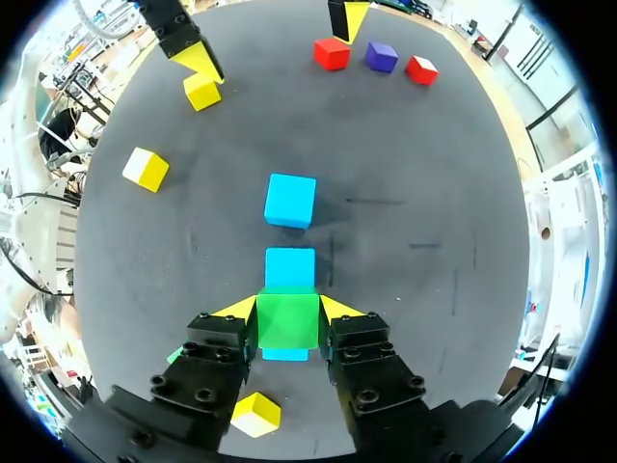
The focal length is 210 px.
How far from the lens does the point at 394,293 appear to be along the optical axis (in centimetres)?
14.7

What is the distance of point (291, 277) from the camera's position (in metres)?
0.121

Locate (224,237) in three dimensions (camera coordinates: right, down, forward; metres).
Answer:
(-0.056, 0.011, 0.155)

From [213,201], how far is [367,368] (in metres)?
0.157

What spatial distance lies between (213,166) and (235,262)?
0.086 meters

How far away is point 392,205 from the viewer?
15.9 centimetres

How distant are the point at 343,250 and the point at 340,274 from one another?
1.9cm

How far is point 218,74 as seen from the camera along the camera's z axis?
0.092 m

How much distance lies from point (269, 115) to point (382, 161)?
11.4cm

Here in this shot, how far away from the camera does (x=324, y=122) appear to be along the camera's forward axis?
0.565 feet

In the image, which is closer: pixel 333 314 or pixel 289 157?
pixel 333 314

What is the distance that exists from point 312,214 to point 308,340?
95 millimetres

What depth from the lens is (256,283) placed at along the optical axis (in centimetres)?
15.0

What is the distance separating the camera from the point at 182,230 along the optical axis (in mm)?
156

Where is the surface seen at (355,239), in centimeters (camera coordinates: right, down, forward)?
(4.7, 1.2, 15.5)

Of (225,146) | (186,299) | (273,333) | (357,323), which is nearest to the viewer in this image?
(357,323)

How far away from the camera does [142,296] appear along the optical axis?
0.479 feet

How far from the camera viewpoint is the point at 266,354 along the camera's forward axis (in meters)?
0.112

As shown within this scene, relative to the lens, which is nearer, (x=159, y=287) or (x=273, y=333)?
(x=273, y=333)

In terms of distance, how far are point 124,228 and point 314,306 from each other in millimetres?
200

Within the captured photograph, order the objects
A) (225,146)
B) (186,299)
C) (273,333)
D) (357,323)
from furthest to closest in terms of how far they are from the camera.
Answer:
(225,146) > (186,299) > (273,333) > (357,323)

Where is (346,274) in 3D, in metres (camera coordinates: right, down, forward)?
(0.040, 0.039, 0.150)

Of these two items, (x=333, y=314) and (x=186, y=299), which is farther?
(x=186, y=299)
